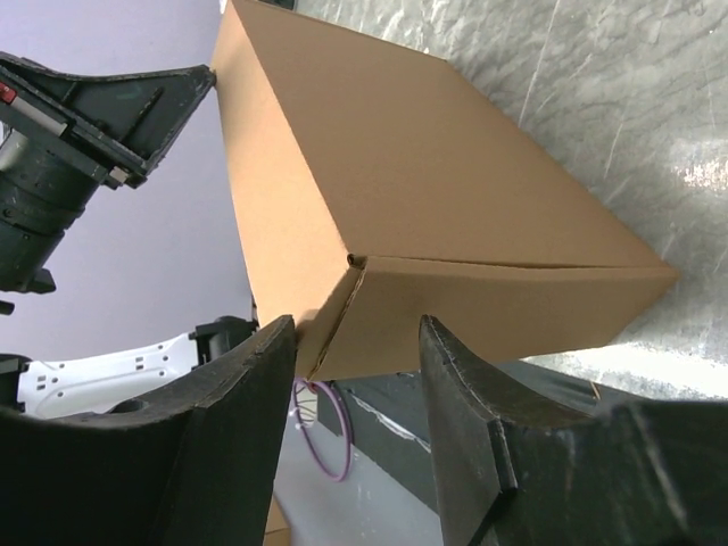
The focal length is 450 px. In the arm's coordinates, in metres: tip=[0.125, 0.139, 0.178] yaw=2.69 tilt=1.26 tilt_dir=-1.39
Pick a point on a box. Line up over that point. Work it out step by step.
Box: pixel (395, 201)
Where the gripper would land: (467, 319)
Offset right in the picture ≈ -0.009 m
Offset up in the picture ≈ 0.043 m
Picture right, in the arm's axes = (cos(yaw), sin(yaw)) = (cos(2.69), sin(2.69)) = (-0.900, 0.436)
Picture up, in the arm's axes = (-sin(yaw), cos(yaw)) = (-0.436, -0.900)
Move = offset right × picture right + offset up × picture up = -0.009 × (-0.900, 0.436) + 0.043 × (-0.436, -0.900) = (-0.011, -0.043) m
Target = tip + move = (0.125, 0.139) + (-0.011, -0.043) = (0.114, 0.096) m
Length of the move = √((-0.011)² + (-0.043)²) = 0.044 m
Already lined up (within 0.02 m)? 0.044 ≥ 0.02, so no
